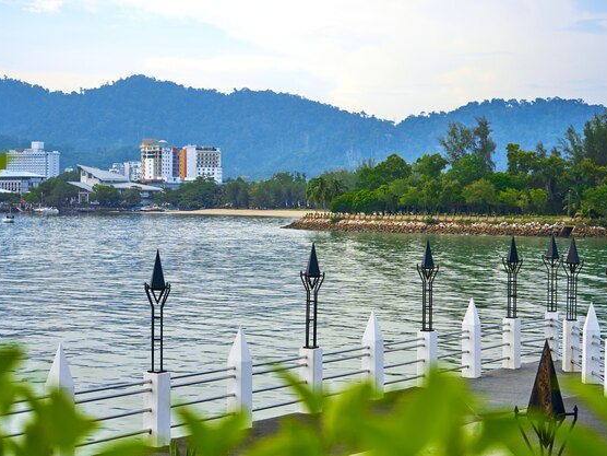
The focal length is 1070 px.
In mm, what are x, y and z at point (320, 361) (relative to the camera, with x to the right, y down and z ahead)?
(192, 1508, 12116)

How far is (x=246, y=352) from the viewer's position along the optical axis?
1113 cm

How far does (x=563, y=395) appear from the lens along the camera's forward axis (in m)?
13.2

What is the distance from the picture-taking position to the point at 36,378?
21714 mm

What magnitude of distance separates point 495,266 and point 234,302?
23347 millimetres

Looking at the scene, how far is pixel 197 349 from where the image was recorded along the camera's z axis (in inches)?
1062

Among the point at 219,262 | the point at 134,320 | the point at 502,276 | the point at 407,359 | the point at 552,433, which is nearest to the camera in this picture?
the point at 552,433

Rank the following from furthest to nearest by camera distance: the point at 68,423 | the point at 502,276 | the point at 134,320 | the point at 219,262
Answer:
the point at 219,262 → the point at 502,276 → the point at 134,320 → the point at 68,423

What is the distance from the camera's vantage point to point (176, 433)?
14.1m

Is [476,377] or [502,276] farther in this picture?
[502,276]

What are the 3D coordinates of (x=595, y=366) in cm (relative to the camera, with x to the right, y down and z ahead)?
(391, 186, 1429)

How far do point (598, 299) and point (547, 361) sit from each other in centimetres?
3431

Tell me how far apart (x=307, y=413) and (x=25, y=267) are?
59.0 metres

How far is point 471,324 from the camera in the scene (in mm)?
14432

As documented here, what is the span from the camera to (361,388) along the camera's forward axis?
1.21m

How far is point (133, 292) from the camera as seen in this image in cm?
4416

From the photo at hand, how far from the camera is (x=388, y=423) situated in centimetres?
107

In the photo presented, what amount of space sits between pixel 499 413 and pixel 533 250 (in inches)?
2921

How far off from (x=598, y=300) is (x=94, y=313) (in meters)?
18.5

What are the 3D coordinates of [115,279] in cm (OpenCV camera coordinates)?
(-895, 244, 5100)

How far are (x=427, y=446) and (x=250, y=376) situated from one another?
10.3 meters

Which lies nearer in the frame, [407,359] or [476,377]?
[476,377]

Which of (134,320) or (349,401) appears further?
(134,320)
